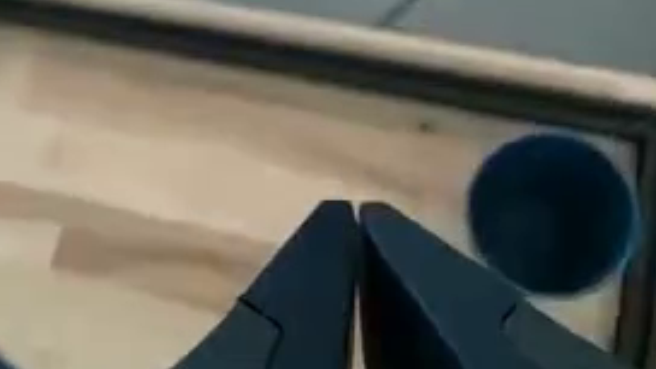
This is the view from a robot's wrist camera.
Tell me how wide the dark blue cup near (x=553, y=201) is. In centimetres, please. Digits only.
8.8
